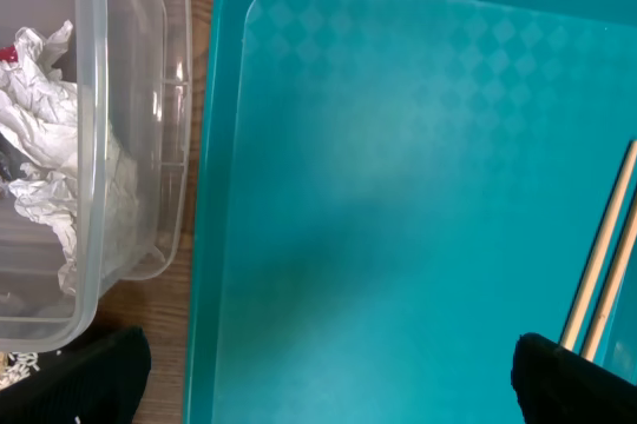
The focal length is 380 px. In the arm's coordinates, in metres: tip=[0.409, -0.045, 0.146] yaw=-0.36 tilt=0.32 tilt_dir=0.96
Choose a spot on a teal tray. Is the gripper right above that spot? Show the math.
Teal tray: at (424, 123)
Spot straight below the gripper: (311, 233)
Gap right in the picture ≈ 0.068 m
Gap up in the picture ≈ 0.068 m
Picture right, in the arm's axes = (cos(yaw), sin(yaw)) = (cos(-0.36), sin(-0.36)) = (0.936, -0.352)
Picture up, in the arm's axes = (-sin(yaw), cos(yaw)) = (0.352, 0.936)
Move = gap right * picture right + gap up * picture up = 0.068 * (0.936, -0.352) + 0.068 * (0.352, 0.936) = (0.088, 0.040) m
Goal = tip + move = (0.409, -0.045) + (0.088, 0.040) = (0.497, -0.005) m
Length of the move = sqrt(0.088^2 + 0.040^2) = 0.097 m
Lined up (within 0.02 m)? 0.097 >= 0.02, so no
